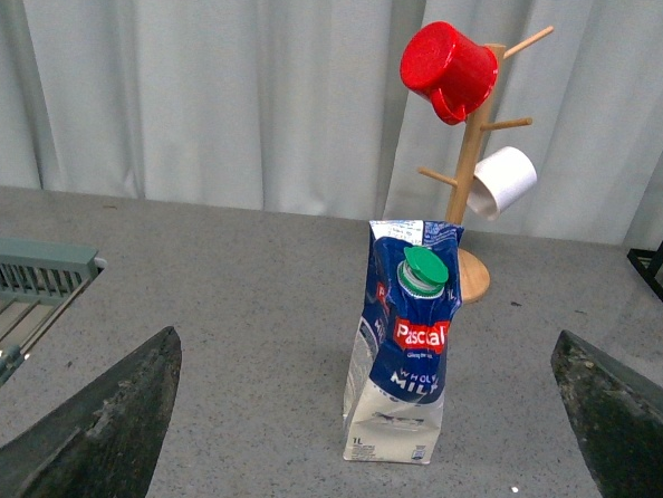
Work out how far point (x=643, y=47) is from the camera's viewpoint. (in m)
0.576 m
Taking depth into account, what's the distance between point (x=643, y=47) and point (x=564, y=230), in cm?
27.1 cm
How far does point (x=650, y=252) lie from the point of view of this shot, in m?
0.708 m
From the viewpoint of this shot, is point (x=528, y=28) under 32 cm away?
no
